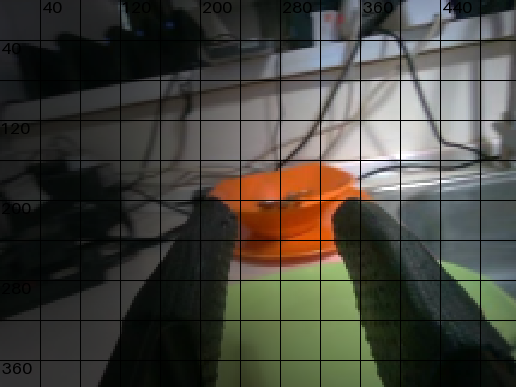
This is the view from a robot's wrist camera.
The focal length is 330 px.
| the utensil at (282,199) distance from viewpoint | 34.6 centimetres. |
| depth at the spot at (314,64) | 52.5 centimetres. |
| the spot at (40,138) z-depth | 62.9 centimetres. |
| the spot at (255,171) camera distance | 58.9 centimetres. |
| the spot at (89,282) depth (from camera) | 37.1 centimetres. |
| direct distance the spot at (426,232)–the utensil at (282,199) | 28.1 centimetres. |
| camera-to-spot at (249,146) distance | 59.6 centimetres. |
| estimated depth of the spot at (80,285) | 36.7 centimetres. |
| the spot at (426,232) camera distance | 49.6 centimetres. |
